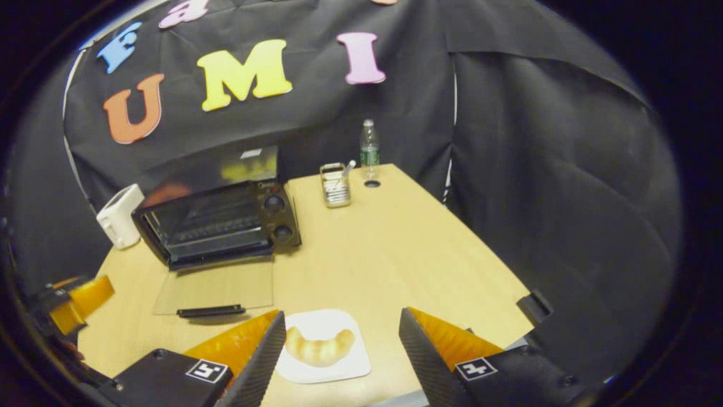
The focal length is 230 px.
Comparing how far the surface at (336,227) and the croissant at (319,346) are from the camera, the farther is the surface at (336,227).
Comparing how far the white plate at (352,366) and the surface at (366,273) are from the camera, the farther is the surface at (366,273).
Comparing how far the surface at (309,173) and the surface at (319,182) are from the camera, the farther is the surface at (309,173).
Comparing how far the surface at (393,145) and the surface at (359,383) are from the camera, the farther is the surface at (393,145).
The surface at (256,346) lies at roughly 8.3 centimetres from the camera.
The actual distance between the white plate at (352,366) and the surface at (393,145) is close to 94.5 centimetres.
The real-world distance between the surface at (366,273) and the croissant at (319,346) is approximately 18.3 centimetres.
